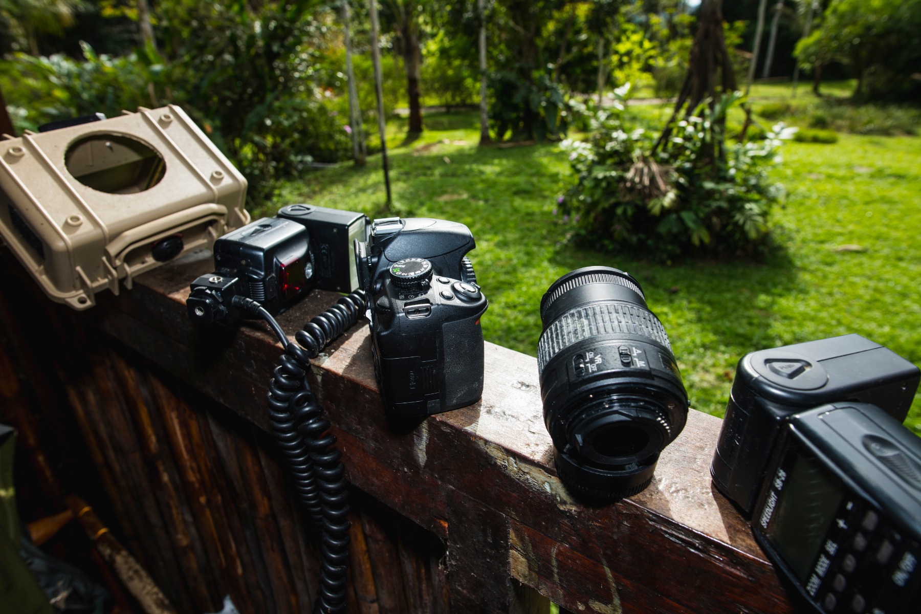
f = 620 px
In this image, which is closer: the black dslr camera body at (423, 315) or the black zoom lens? The closer one is the black zoom lens.
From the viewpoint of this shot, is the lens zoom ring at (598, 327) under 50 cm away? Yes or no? yes
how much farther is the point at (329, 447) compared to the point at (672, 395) The point at (329, 447) is 14.7 cm farther back.
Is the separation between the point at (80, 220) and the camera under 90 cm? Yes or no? yes
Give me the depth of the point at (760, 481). Maybe 29.2 cm.
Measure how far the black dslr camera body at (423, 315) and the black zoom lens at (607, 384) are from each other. About 10.7 cm apart.
